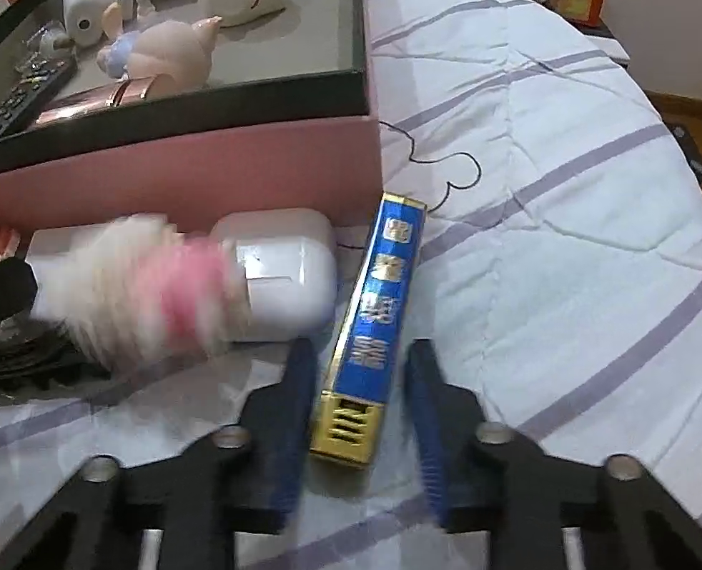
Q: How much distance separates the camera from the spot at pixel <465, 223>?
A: ~143 millimeters
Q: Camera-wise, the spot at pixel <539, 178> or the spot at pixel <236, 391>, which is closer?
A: the spot at pixel <236, 391>
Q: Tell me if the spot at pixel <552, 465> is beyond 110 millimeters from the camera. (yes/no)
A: no
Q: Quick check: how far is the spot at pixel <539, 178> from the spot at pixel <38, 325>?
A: ~184 millimeters
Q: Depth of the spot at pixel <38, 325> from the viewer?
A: ~119 millimeters
